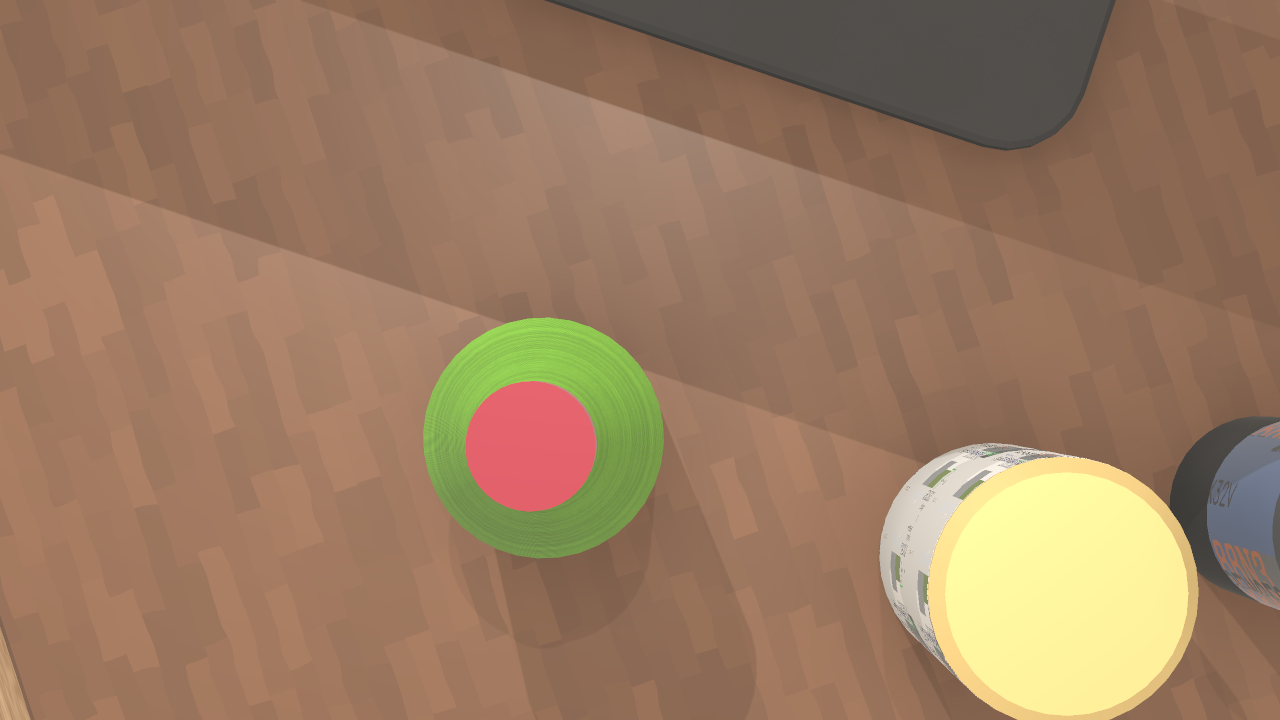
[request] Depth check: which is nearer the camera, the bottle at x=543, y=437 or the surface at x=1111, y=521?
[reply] The bottle at x=543, y=437.
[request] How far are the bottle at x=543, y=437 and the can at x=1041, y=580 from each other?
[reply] 15.7 cm.
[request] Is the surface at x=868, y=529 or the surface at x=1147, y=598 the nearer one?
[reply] The surface at x=1147, y=598.
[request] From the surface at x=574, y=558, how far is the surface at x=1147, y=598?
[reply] 19.4 cm.
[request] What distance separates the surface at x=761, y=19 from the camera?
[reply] 59.7 cm.
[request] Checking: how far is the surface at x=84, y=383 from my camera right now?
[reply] 60.6 cm.
